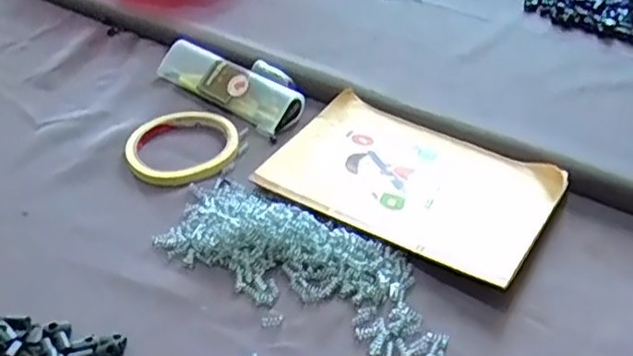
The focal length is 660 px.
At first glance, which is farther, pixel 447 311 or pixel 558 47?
pixel 558 47

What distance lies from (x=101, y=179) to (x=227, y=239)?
0.436 ft

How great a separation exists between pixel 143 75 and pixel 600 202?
43.9 centimetres

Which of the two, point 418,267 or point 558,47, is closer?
point 418,267

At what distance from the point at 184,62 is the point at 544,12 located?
0.418m

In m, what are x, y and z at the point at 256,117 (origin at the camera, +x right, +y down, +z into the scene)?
(-0.055, -0.055, 0.597)

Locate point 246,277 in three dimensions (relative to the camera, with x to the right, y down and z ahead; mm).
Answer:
(-47, 67, 445)

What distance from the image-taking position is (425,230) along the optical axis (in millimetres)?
468

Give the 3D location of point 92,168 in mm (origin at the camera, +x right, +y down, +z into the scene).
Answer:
(-179, -8, 528)

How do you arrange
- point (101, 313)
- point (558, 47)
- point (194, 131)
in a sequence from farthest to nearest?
point (558, 47) > point (194, 131) > point (101, 313)

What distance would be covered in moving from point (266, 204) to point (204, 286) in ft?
0.256

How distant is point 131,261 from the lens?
45.4 cm

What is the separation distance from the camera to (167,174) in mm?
522

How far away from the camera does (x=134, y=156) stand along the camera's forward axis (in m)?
0.536

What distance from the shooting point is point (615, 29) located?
0.726 meters

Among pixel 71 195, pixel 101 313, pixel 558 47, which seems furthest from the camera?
pixel 558 47

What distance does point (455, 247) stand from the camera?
0.455 meters

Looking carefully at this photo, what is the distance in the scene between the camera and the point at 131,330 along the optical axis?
1.330 ft

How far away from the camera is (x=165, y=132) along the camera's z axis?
57.9 cm

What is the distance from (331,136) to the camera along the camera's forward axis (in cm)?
56.3

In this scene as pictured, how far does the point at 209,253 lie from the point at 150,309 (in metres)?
0.057

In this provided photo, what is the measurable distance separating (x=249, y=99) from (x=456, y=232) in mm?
243
